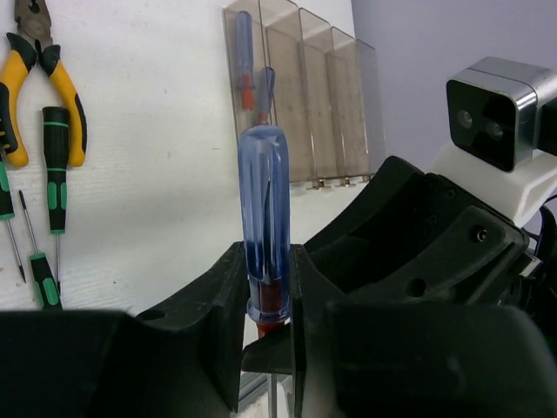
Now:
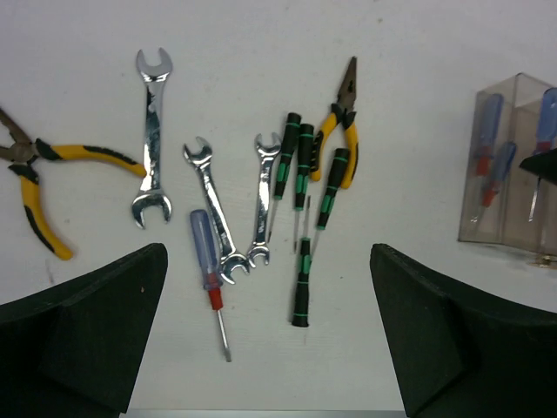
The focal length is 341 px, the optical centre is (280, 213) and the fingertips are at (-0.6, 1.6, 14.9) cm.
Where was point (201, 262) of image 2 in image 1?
out of view
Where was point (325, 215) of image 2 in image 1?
[57, 212]
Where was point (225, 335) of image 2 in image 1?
out of view
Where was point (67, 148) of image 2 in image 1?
out of view
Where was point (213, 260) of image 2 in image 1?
out of view
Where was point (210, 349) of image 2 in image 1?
out of view
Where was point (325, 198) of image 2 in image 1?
[49, 188]
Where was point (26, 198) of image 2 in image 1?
out of view
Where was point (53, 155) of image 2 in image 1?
out of view
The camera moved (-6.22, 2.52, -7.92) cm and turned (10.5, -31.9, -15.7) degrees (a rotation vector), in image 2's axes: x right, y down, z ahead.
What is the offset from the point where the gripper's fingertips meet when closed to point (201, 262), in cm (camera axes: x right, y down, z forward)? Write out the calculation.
Match in image 1: out of view, so can't triangulate
Depth ≈ 34.3 cm
Right of the camera = (x − centre x) × depth / focal length = (201 − 280) × 34.3 / 341 = -7.9 cm
Down from the camera = (y − centre y) × depth / focal length = (262 − 213) × 34.3 / 341 = 4.9 cm
From the fingertips = (right, down, depth) − fingertips = (-7.9, 4.9, 34.3) − (-0.6, 1.6, 14.9) = (-7.3, 3.3, 19.4) cm
Between the fingers? no
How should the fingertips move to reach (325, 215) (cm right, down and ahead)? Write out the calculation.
Match in image 1: (57, 212)
Lens distortion: small
Corrected for the turn = (57, 212) rotated by (-10.5, 31.9, 15.7) degrees = (269, 244)
Disparity in x = 269 − 325 = -56 px
Pixels from centre = 269 − 280 = -11 px
Depth = (focal length × move right − pixels from centre × move ahead) / disparity = (341 × (-6.22) − (-11) × (-7.92)) / (-56) = (-2121.02 − 87.12) / (-56) = -2208.14 / (-56) = 39.4 cm
Right of the camera = (x − centre x) × depth / focal length = (325 − 280) × 39.4 / 341 = 5.2 cm
Down from the camera = (y − centre y) × depth / focal length = (215 − 213) × 39.4 / 341 = 0.2 cm
From the fingertips = (right, down, depth) − fingertips = (5.2, 0.2, 39.4) − (-0.6, 1.6, 14.9) = (5.8, -1.4, 24.5) cm
Between the fingers? no
